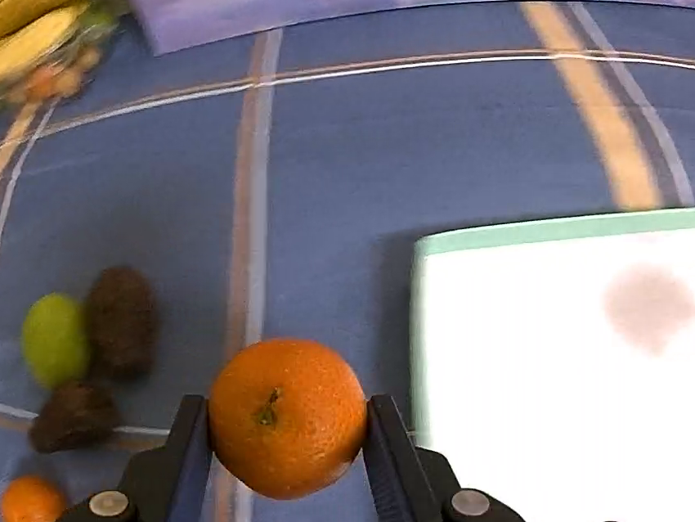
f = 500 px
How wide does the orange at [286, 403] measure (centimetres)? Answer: ~3.4 cm
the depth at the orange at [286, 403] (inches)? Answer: ~4.0 in
